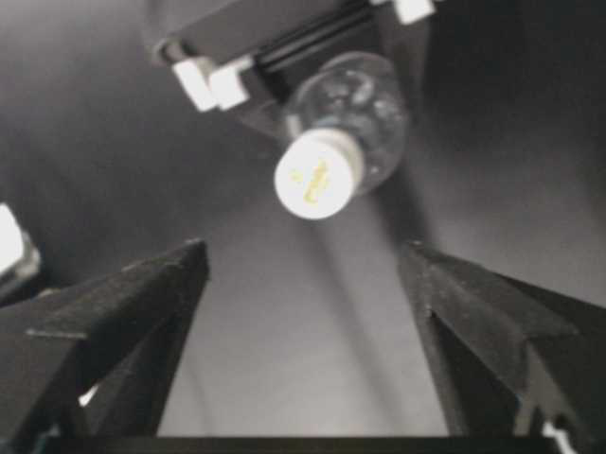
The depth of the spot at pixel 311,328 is 48.9 cm.
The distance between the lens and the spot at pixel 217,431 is 55.0 cm.
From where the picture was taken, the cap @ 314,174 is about 23.8 cm away.
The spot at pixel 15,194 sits 50.6 cm from the camera.
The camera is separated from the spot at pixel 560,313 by 9.6 cm.
